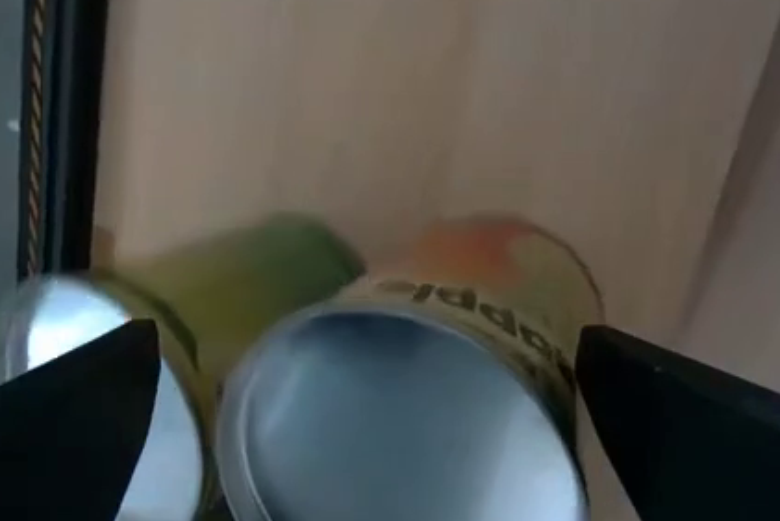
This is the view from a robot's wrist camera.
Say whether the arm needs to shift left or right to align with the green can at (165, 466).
left

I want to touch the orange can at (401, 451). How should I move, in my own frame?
right: 2 mm; down: 11 mm; back: 12 mm

